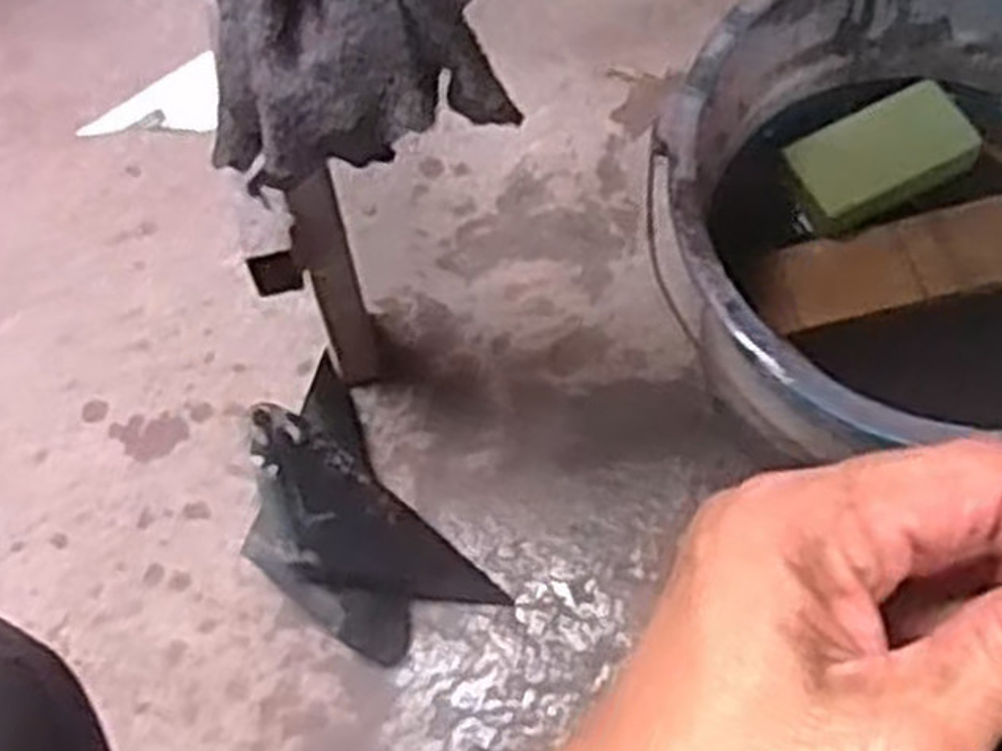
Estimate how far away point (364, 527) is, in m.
0.719
